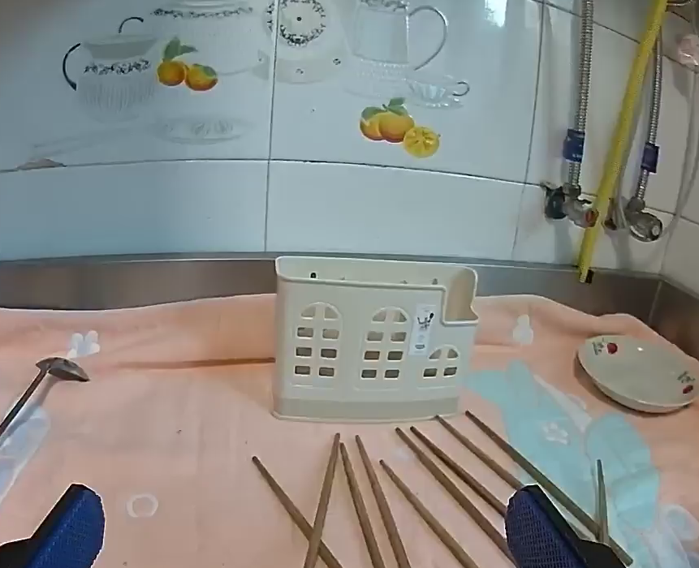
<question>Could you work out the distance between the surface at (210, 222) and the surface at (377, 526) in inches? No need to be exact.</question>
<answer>about 15 inches</answer>
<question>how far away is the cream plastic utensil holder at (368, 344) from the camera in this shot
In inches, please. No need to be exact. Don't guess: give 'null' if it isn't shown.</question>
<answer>about 17 inches</answer>
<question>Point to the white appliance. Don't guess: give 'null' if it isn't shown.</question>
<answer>null</answer>
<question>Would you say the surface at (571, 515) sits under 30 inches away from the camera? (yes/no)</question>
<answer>yes</answer>
